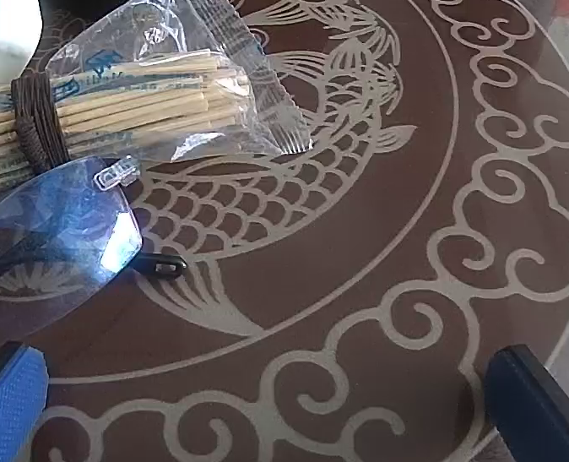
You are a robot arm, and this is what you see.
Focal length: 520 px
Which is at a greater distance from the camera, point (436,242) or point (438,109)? point (438,109)
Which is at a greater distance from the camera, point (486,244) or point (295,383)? point (486,244)
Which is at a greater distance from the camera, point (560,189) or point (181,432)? point (560,189)
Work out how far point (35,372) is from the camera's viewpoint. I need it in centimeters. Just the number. 10.2
